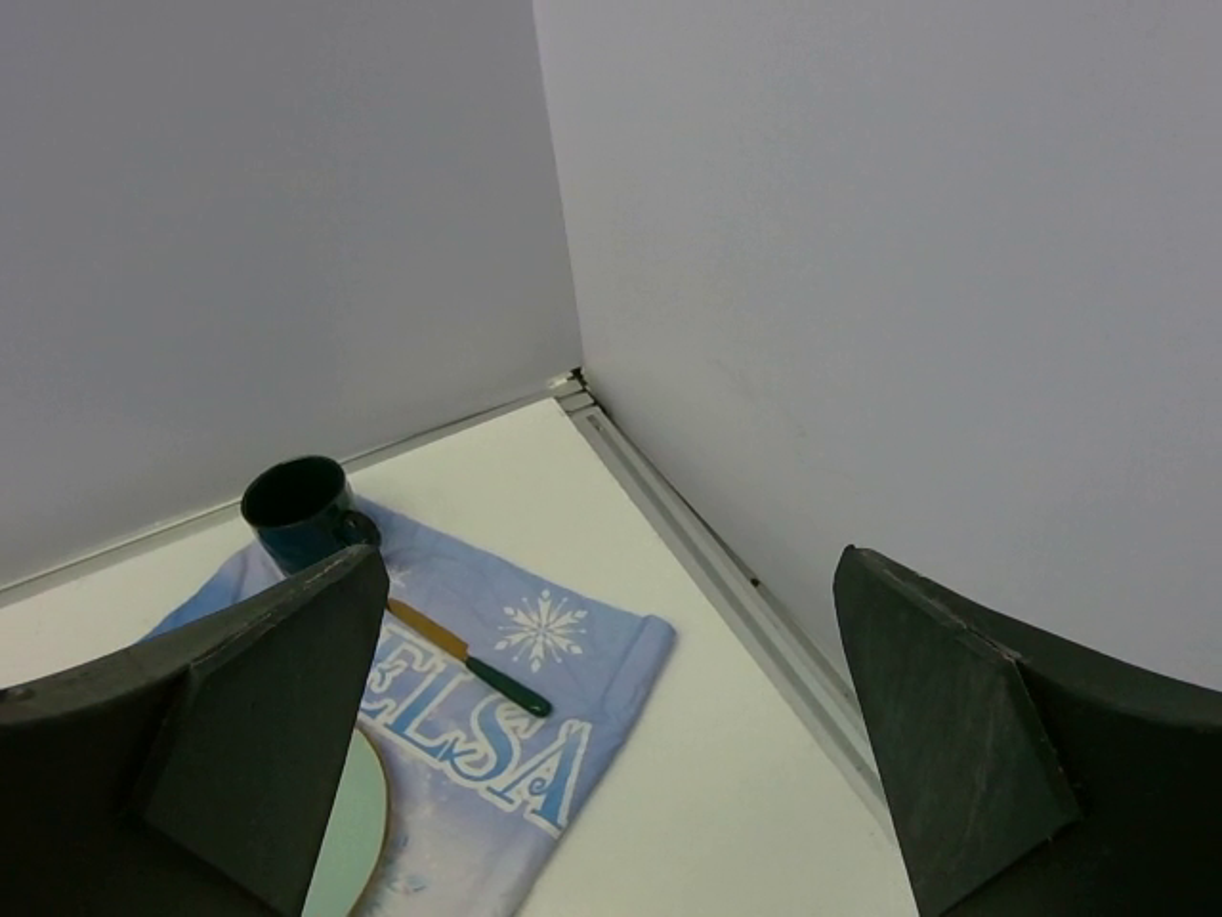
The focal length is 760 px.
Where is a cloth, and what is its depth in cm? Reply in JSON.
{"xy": [489, 782], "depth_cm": 51.1}
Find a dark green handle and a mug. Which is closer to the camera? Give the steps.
Dark green handle: at (537, 705), depth ~ 54.8 cm
Mug: at (298, 486), depth ~ 67.0 cm
Comparison: 54.8 < 67.0
Closer: dark green handle
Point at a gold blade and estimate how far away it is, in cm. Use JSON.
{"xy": [447, 640], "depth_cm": 59.9}
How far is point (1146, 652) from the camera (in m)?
0.320
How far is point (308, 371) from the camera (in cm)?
73.3
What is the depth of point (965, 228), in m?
0.323
